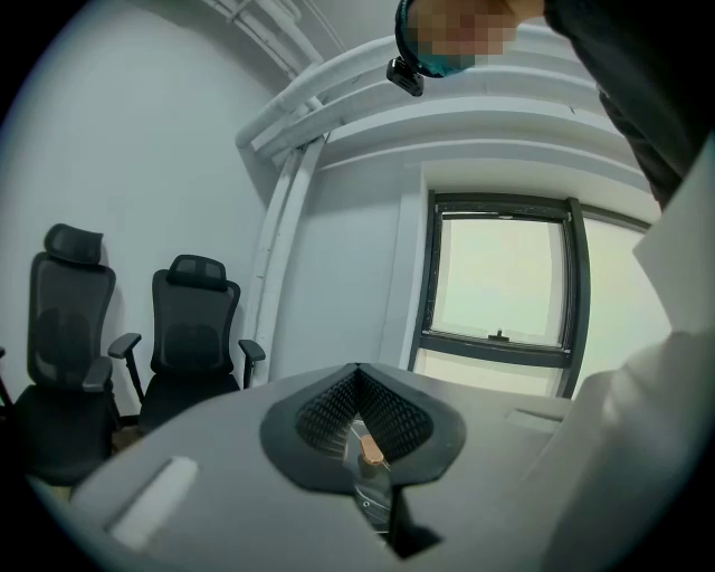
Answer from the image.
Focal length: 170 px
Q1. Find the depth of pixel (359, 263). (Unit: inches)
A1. about 33.1 inches

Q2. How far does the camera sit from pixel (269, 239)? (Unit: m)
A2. about 0.885 metres

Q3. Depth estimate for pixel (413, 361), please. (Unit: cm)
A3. about 86.1 centimetres

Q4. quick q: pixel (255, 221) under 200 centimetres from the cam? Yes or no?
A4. yes

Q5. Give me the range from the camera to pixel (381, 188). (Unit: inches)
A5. about 33.2 inches

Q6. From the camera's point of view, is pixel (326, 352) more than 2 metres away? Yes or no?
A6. no

